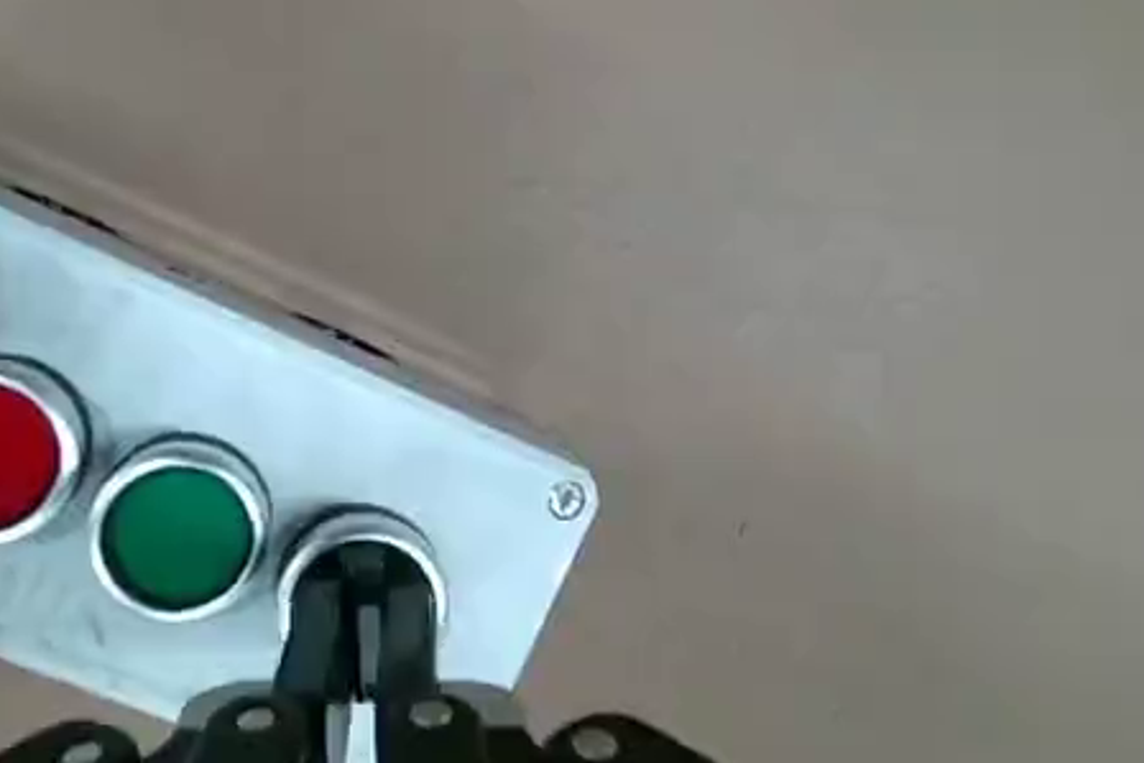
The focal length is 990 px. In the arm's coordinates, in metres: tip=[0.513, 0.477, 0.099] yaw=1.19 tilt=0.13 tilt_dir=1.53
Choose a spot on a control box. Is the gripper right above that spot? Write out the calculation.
Control box: pixel (379, 404)
Going straight down, the gripper lands at: (352, 480)
Error right in the image ≈ 0.003 m
Error up in the image ≈ 0.031 m
Image right, in the arm's axes = (cos(yaw), sin(yaw)) = (cos(1.19), sin(1.19)) = (0.372, 0.928)
Image up, in the arm's axes = (-sin(yaw), cos(yaw)) = (-0.928, 0.372)
Move = error right × image right + error up × image up = 0.003 × (0.372, 0.928) + 0.031 × (-0.928, 0.372) = (-0.028, 0.014) m
Goal = tip + move = (0.513, 0.477) + (-0.028, 0.014) = (0.485, 0.491) m
Distance to move = √((-0.028)² + 0.014²) = 0.031 m
Lined up (within 0.02 m)? 0.031 ≥ 0.02, so no
